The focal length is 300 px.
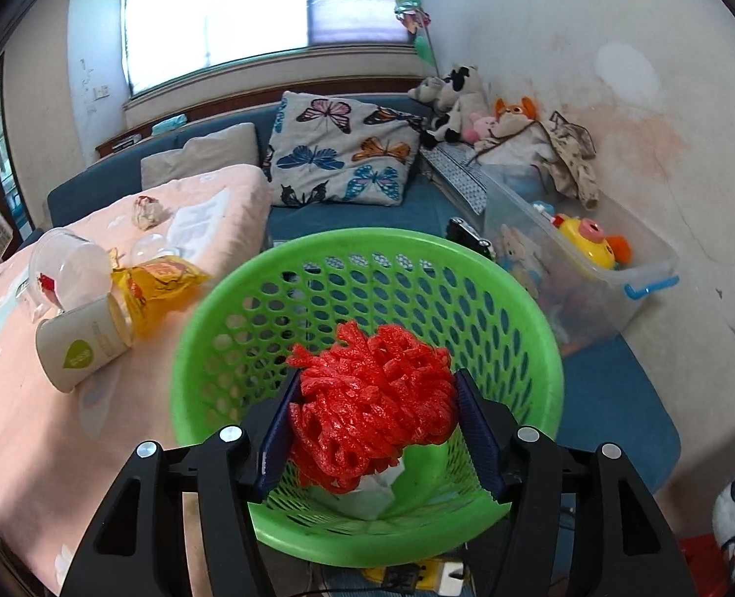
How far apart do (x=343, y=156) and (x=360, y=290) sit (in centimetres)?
88.9

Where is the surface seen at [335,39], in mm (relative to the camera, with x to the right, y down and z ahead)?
(-228, -1653, 1398)

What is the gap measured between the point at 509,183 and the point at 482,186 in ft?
0.476

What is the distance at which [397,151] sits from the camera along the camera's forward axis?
1.075 meters

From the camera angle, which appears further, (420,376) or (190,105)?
(190,105)

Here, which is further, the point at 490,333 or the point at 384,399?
the point at 490,333

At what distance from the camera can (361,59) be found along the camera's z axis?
1459mm

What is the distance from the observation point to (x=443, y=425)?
89 millimetres

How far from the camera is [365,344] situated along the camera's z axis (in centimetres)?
10.5

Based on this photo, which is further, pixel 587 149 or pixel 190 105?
pixel 190 105

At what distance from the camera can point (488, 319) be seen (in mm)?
253

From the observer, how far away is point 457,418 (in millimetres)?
94

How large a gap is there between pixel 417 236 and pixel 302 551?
0.261m

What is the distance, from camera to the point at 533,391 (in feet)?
0.562

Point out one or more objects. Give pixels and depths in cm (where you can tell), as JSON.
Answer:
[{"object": "butterfly pillow", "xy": [341, 147], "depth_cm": 103.5}, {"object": "yellow wrapper", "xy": [155, 284], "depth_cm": 21.2}, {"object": "paper cup", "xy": [81, 343]}, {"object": "clear toy bin", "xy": [622, 275]}, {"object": "clear plastic cup", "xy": [66, 270]}, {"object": "bed", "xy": [32, 447]}]

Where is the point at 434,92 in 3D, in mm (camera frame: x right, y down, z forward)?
(270, -857, 1028)

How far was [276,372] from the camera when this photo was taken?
30.0 cm

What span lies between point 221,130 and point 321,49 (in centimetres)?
93.8
